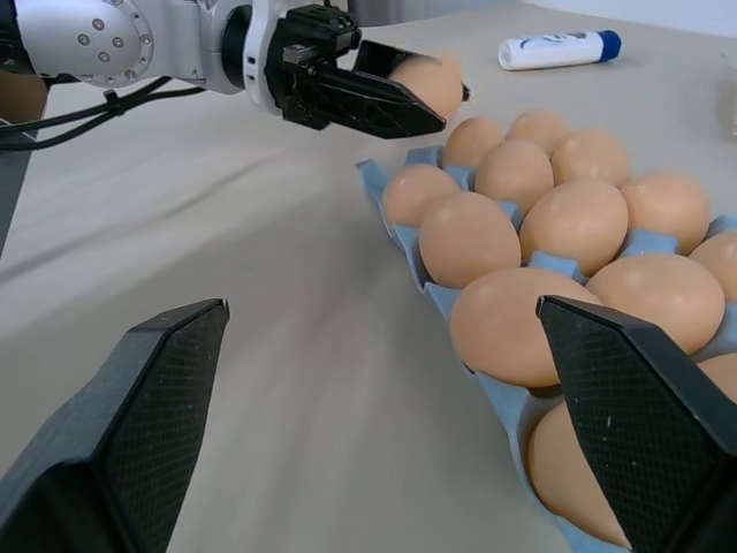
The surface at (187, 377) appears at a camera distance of 7.9cm.
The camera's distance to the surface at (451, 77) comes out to 25.3cm.
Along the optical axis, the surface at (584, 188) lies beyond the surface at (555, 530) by 5.2cm.
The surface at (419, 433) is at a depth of 16.8cm.
